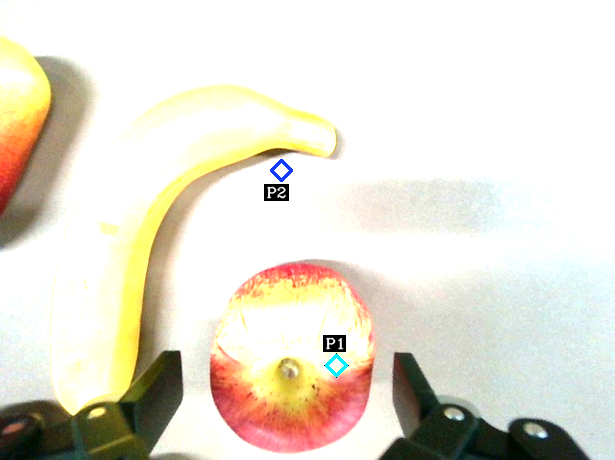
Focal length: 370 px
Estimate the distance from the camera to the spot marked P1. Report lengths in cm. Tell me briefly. Somewhere near 13.5 cm.
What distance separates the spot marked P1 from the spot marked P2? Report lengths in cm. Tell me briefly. Around 10.3 cm, point to point.
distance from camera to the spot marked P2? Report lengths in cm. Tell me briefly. Estimated at 19.4 cm.
